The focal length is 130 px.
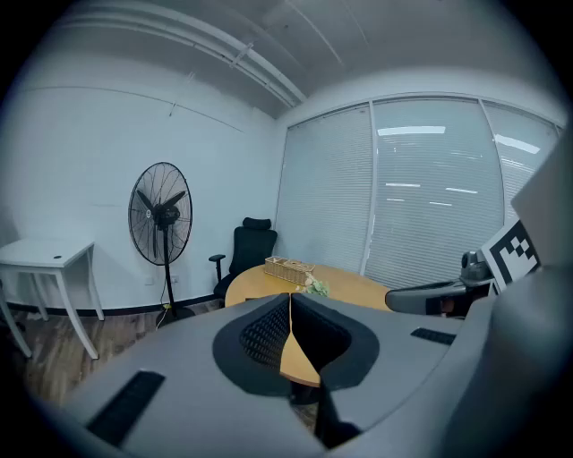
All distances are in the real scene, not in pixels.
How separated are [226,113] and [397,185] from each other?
1.891 meters

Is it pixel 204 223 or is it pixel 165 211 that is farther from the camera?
pixel 204 223

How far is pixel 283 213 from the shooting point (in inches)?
62.76

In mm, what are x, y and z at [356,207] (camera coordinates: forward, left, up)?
(1056, -592, 168)

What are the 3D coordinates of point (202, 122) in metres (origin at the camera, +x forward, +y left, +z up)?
(1.069, 0.878, 1.115)

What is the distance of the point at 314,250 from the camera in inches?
51.13

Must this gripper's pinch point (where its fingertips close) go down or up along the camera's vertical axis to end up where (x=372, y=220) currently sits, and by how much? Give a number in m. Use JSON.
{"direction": "up", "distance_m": 0.111}

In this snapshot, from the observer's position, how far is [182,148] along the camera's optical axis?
39.38 inches

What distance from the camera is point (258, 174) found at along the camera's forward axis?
1.680 meters

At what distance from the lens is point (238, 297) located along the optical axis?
534 mm

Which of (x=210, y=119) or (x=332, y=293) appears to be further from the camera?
(x=210, y=119)

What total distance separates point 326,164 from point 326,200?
0.381 m

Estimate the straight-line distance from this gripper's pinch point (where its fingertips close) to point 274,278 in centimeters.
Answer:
71.7

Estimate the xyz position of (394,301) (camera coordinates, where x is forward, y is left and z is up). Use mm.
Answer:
(122, -126, -86)

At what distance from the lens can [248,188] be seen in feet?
5.294

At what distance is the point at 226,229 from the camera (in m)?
1.489

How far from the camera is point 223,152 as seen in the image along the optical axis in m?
1.312

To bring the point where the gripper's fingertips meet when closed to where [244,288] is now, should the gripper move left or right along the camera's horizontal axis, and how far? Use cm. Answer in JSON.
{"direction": "left", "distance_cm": 21.2}

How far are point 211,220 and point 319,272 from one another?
1.192 meters

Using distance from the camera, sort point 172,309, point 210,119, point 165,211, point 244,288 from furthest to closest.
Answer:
point 210,119 → point 172,309 → point 165,211 → point 244,288

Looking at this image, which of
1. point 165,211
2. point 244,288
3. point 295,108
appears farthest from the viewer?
point 295,108

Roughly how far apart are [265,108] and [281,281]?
2232 mm

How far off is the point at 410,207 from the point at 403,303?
3.423 feet

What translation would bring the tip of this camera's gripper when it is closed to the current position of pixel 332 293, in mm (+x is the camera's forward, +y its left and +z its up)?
(545, -237, -298)

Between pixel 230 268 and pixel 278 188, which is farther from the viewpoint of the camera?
pixel 278 188

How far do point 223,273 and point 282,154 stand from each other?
1679 mm

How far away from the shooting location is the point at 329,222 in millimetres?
1216
